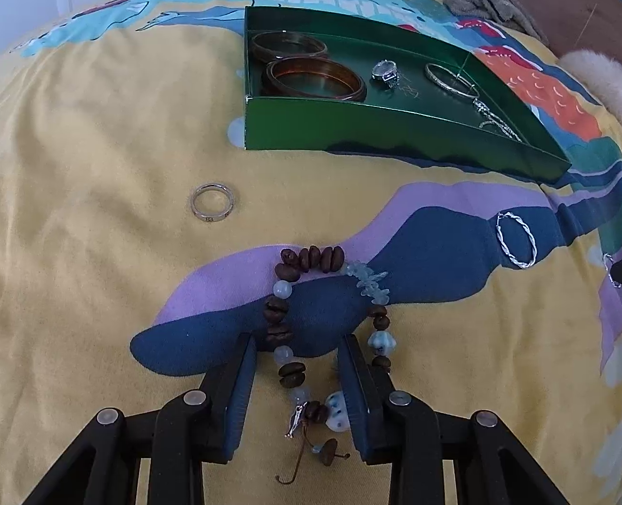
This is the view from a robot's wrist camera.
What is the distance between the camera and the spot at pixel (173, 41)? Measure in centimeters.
about 22.1cm
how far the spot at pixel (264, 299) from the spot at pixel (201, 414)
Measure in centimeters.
about 5.5cm
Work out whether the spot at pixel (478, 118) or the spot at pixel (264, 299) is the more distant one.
the spot at pixel (478, 118)
